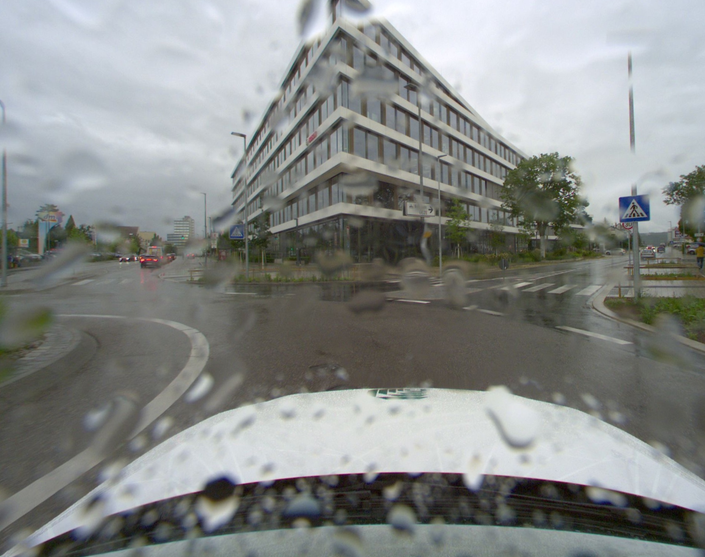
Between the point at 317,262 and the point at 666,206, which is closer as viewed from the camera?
the point at 666,206

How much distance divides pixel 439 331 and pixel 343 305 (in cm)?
426

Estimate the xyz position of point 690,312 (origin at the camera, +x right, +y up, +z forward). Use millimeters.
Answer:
(7421, -753, 7367)

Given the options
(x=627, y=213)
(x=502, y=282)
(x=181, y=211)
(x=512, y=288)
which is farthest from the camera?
(x=181, y=211)

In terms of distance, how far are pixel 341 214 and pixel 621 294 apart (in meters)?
29.4

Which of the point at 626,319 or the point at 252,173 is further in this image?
the point at 252,173

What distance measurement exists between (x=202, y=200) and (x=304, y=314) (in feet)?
44.8

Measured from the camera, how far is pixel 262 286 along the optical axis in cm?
2154

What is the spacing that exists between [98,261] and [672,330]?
97.3m

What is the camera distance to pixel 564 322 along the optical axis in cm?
743

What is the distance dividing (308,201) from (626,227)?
3647 cm

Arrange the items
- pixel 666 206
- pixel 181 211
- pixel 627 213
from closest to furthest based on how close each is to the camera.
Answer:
pixel 666 206 < pixel 627 213 < pixel 181 211

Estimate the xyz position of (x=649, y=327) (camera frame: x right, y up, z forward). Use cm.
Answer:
(593, -98, 681)

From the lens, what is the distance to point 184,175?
1972cm

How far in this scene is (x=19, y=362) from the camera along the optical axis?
5.11 m

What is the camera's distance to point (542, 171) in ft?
133

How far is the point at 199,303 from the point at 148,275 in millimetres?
27030

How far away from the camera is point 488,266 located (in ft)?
90.6

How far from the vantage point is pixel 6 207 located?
18146mm

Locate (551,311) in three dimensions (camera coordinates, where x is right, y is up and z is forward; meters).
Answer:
(5.10, -0.84, 8.91)

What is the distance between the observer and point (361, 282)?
64.6 feet

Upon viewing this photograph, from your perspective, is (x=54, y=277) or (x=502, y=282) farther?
(x=54, y=277)

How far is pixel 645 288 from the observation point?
1322 cm
